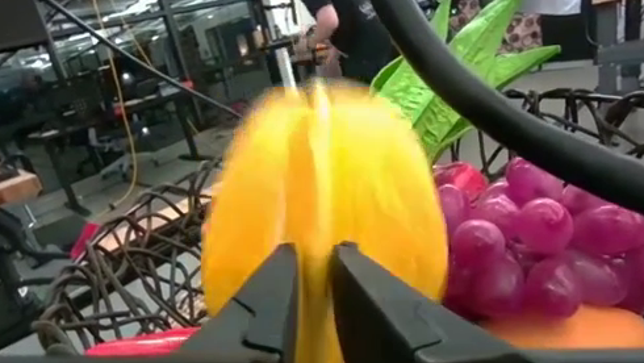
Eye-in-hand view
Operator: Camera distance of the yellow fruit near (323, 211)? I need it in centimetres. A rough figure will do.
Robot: Approximately 11 cm
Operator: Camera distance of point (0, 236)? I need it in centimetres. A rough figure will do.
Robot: Approximately 34 cm
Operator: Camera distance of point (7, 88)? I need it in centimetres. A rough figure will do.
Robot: Approximately 325 cm
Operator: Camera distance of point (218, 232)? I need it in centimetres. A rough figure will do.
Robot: Approximately 12 cm
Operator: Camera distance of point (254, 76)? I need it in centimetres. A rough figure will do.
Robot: Approximately 500 cm
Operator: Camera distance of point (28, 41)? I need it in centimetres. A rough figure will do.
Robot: Approximately 343 cm
